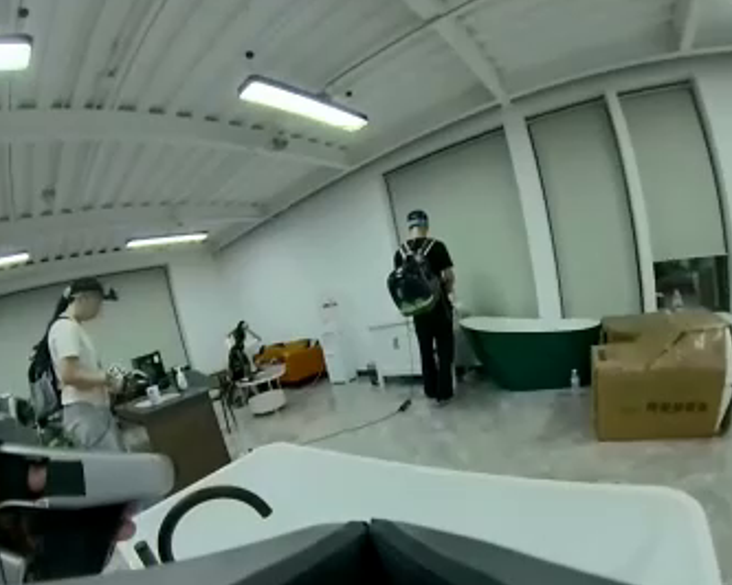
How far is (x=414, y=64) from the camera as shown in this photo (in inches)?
104.73

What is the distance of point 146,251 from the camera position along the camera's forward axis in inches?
212.55

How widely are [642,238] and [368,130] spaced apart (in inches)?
118.15

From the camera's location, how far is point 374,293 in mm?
4394

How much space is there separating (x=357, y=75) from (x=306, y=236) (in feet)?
8.816

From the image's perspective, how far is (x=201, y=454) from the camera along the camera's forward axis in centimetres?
183.4

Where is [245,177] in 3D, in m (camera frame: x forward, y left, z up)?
(4.186, 1.540, 1.522)

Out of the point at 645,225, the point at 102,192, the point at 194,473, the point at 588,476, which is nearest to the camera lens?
the point at 588,476

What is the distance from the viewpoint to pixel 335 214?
469.3 centimetres

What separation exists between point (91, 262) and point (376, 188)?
4769 millimetres

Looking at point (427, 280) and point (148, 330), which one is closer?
point (427, 280)

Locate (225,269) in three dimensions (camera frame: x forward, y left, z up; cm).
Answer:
(640.6, 277.7, 51.7)

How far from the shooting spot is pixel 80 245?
4268mm

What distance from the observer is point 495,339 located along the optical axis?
2852 mm

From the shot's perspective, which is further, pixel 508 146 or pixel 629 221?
pixel 508 146

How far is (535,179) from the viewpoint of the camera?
3131 mm

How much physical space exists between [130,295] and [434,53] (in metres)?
5.609

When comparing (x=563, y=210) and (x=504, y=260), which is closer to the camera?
(x=563, y=210)

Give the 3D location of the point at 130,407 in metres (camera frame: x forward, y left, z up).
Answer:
(1.759, 1.498, -0.670)

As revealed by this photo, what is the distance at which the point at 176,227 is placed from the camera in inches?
178.83

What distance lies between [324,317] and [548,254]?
2.897 metres

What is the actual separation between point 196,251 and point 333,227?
3.198 metres

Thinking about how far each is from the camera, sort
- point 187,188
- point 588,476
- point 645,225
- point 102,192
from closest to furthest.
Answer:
point 588,476, point 645,225, point 102,192, point 187,188
